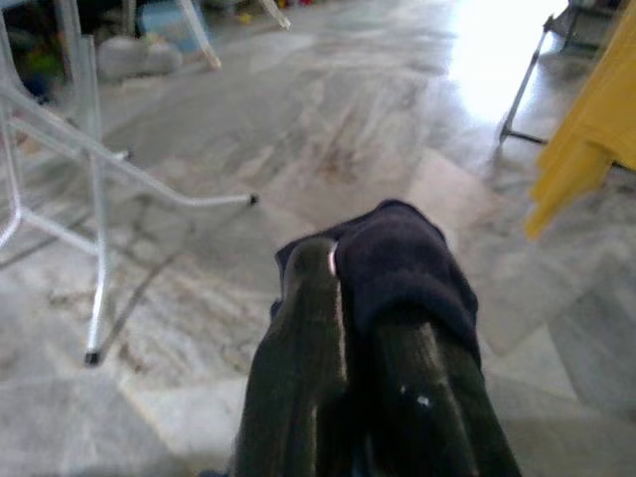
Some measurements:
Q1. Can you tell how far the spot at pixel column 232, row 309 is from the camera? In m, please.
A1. 0.940m

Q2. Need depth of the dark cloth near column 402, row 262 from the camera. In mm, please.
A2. 68mm

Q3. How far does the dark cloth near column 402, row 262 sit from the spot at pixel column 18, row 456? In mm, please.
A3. 995mm

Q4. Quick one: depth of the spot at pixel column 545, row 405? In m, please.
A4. 0.804m

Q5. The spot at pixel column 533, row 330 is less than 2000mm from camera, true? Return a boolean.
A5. true

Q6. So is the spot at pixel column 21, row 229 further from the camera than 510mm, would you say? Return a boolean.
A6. true

